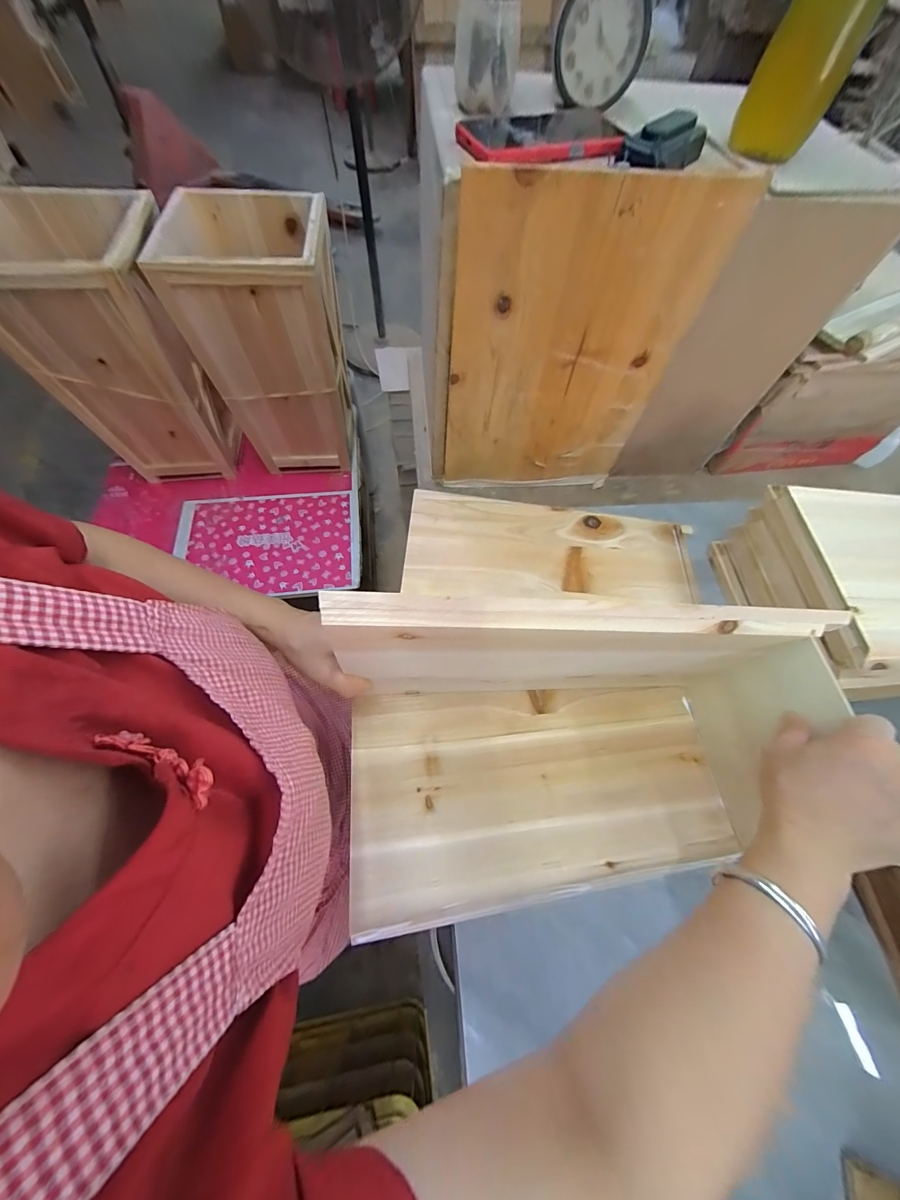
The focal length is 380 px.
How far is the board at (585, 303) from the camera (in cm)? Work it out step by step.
Edges: (458, 187), (766, 187)
Real size: about 39.6 cm
Size in the image = 766 - 458 = 308 px
Depth = focal length * real size / size in the image = 380 * 39.6 / 308 = 48.9 cm
